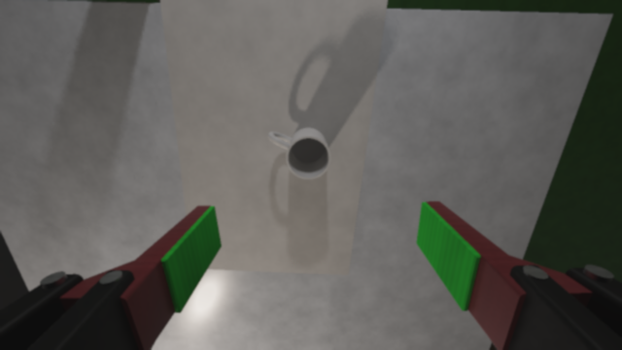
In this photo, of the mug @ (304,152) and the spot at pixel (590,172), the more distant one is the spot at pixel (590,172).
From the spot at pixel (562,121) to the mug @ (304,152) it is 0.46 m.
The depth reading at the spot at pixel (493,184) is 0.46 m.
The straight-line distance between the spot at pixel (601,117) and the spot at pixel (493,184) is 1.44 m.
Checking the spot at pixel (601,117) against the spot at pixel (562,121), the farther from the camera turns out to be the spot at pixel (601,117).
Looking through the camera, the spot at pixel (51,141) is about 0.42 m away.
